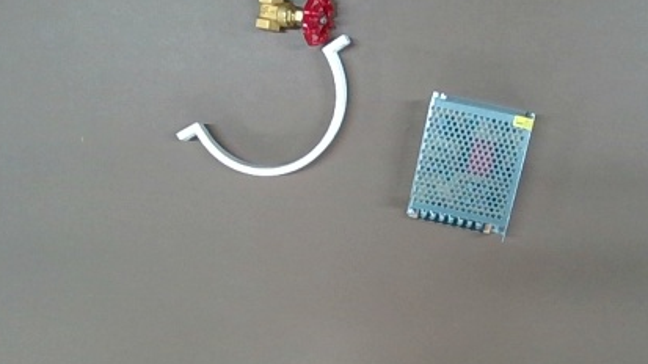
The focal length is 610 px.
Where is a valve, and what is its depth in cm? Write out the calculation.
Pixel: (278, 14)
Edge pixels: (258, 18), (333, 18)
Size in pixels = 333 - 258 = 75 px
True size ≈ 7.4 cm
Distance = focal length × true size / size in pixels = 610 × 7.4 / 75 = 60.2 cm
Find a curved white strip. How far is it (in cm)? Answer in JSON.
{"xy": [198, 132], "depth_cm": 61.3}
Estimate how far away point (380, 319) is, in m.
0.663
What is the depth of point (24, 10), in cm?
61.7
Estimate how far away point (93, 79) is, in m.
0.628
